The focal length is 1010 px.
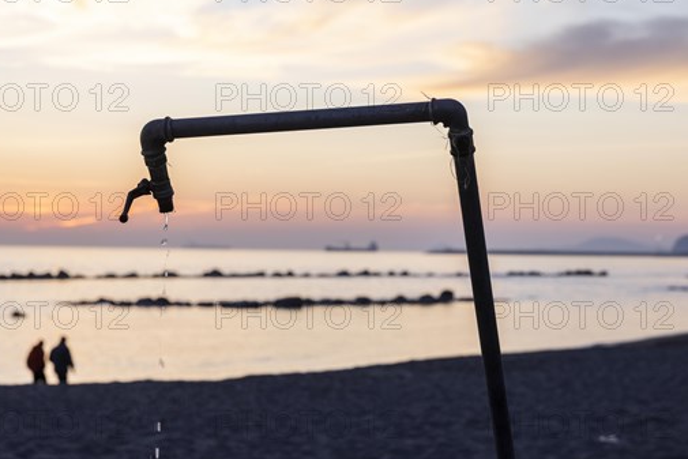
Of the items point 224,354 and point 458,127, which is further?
point 224,354

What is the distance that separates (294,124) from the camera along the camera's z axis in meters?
4.48

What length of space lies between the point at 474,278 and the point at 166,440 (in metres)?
16.8

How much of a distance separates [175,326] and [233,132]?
3022 inches

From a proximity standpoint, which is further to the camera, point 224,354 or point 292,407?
point 224,354

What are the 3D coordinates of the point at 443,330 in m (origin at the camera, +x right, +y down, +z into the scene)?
(7.49, 7.60, 76.12)

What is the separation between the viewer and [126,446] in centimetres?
1979

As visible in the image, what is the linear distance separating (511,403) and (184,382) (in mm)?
10090

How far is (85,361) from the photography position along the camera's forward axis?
5341 centimetres

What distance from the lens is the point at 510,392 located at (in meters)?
28.2

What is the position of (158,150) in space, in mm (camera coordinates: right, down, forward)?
(-904, -385, 4948)

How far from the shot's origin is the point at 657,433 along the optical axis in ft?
69.8

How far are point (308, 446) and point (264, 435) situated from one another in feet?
5.05

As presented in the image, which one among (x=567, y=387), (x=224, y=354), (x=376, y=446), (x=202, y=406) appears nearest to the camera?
(x=376, y=446)

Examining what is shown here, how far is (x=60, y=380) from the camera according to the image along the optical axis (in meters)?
32.2

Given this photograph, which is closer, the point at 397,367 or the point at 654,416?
the point at 654,416

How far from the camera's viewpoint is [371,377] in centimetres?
3048

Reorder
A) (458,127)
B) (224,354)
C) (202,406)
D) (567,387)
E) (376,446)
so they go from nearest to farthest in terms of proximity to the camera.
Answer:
1. (458,127)
2. (376,446)
3. (202,406)
4. (567,387)
5. (224,354)

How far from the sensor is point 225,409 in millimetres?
24486

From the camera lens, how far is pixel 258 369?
4799 cm

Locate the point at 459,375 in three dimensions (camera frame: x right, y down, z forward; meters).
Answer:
(3.67, 4.62, 31.98)

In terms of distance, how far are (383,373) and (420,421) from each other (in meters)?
8.89

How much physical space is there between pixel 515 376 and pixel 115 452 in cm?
1636
